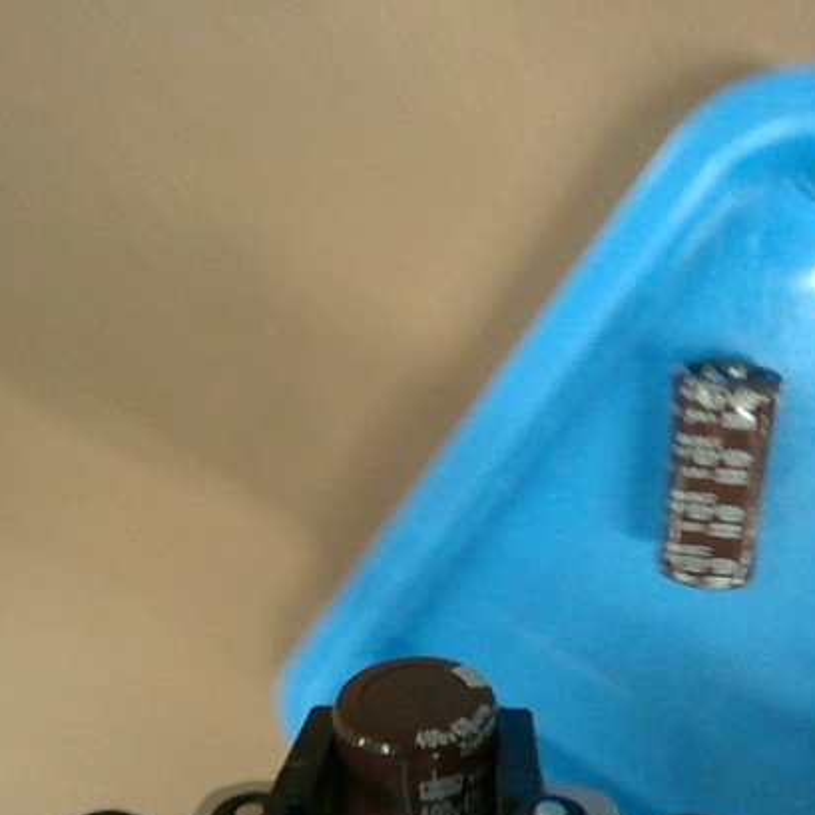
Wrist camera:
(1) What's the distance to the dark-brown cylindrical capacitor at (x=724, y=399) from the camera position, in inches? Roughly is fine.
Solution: 8 inches.
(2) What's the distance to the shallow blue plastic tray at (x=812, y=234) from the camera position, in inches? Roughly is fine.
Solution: 8 inches.
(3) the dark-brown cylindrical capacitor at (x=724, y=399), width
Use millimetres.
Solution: 24 millimetres.
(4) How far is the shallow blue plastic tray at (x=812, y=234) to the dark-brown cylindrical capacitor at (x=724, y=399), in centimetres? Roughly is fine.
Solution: 5 centimetres.
